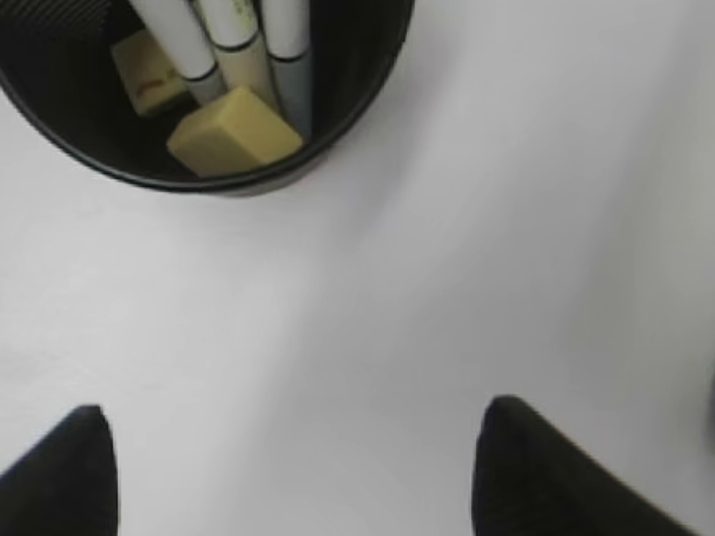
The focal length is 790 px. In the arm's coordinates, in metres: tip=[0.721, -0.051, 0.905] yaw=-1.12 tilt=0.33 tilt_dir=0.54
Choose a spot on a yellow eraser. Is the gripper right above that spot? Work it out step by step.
Yellow eraser: at (152, 84)
Where the gripper would land: (302, 338)
Error right in the picture ≈ -0.043 m
Error up in the picture ≈ 0.076 m
Picture right, in the arm's axes = (cos(yaw), sin(yaw)) = (cos(-1.12), sin(-1.12)) = (0.436, -0.900)
Picture up, in the arm's axes = (-sin(yaw), cos(yaw)) = (0.900, 0.436)
Move = error right × picture right + error up × picture up = -0.043 × (0.436, -0.900) + 0.076 × (0.900, 0.436) = (0.050, 0.072) m
New position = tip + move = (0.721, -0.051) + (0.050, 0.072) = (0.771, 0.021) m
Distance to move = √(0.050² + 0.072²) = 0.088 m
Lined up (within 0.02 m)? 0.088 ≥ 0.02, so no
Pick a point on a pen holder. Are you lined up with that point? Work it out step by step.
Pen holder: at (49, 20)
Where the gripper would land: (302, 338)
Error right in the picture ≈ -0.058 m
Error up in the picture ≈ 0.084 m
Picture right, in the arm's axes = (cos(yaw), sin(yaw)) = (cos(-1.12), sin(-1.12)) = (0.436, -0.900)
Picture up, in the arm's axes = (-sin(yaw), cos(yaw)) = (0.900, 0.436)
Move = error right × picture right + error up × picture up = -0.058 × (0.436, -0.900) + 0.084 × (0.900, 0.436) = (0.050, 0.089) m
New position = tip + move = (0.721, -0.051) + (0.050, 0.089) = (0.771, 0.038) m
Distance to move = √(0.050² + 0.089²) = 0.102 m
Lined up (within 0.02 m)? 0.102 ≥ 0.02, so no
